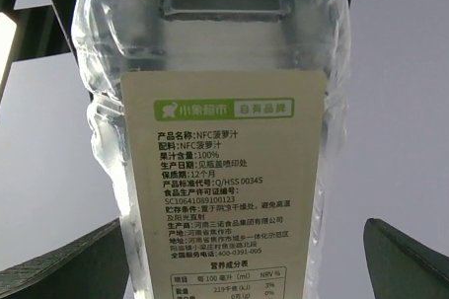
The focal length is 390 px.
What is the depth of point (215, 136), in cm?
10.1
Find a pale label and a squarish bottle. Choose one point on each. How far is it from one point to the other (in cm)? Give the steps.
Pale label: at (225, 142), depth ≈ 10.3 cm
Squarish bottle: at (168, 4), depth ≈ 9.3 cm
Offset across the image ≈ 3.5 cm
Depth offset = 10.3 - 9.3 = 1.0 cm
Distance = sqrt(offset across the image^2 + depth offset^2) = sqrt(3.5^2 + 1.0^2) = 3.6 cm
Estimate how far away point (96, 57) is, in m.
0.10
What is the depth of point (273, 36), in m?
0.10
